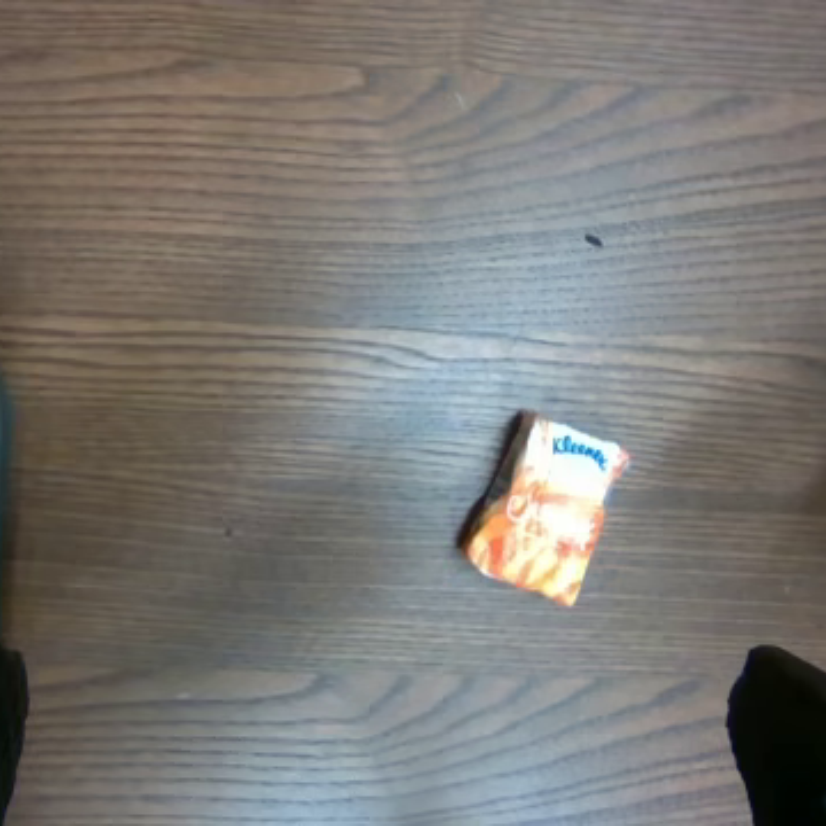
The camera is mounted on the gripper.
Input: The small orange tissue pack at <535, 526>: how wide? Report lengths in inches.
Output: 2.0in
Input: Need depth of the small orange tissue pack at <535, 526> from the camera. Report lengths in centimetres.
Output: 32.4cm
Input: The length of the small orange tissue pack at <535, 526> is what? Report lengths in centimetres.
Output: 7.3cm
